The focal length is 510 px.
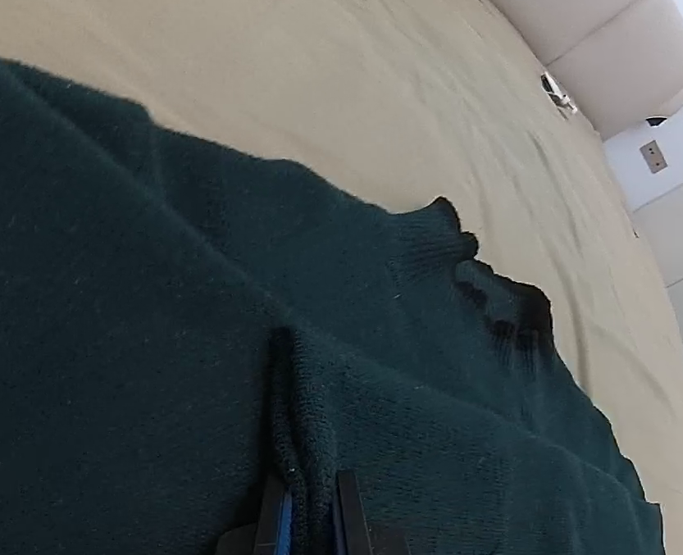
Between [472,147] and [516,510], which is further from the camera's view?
[472,147]

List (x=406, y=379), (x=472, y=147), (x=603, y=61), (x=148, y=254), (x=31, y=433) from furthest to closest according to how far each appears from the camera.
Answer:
(x=603, y=61) > (x=472, y=147) > (x=406, y=379) > (x=148, y=254) > (x=31, y=433)

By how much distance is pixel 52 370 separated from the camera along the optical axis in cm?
8.8

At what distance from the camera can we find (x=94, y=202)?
0.11 m

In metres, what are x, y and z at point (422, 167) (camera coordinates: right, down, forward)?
(0.045, -0.062, 0.281)

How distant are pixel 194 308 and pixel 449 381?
10.5 centimetres

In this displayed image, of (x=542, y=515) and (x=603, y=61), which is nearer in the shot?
(x=542, y=515)

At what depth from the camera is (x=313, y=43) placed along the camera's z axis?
27.0 cm

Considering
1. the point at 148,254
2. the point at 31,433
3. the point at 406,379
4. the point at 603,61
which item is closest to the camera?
the point at 31,433

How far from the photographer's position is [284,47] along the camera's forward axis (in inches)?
9.41

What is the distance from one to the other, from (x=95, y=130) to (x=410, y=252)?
129 millimetres

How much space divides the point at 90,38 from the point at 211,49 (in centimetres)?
5.8

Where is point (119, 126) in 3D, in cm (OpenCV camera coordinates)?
(-6.1, -4.5, 13.0)

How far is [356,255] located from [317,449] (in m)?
0.08

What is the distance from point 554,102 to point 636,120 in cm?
79.3

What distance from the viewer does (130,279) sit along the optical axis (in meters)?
0.11

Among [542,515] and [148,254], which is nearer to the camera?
[148,254]

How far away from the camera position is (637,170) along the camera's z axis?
208.2 cm

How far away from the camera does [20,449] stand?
0.252ft

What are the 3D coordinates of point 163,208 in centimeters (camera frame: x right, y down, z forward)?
(-4.4, -1.8, 12.1)

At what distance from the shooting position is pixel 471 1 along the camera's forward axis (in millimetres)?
1145

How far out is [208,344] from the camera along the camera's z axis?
0.11 m
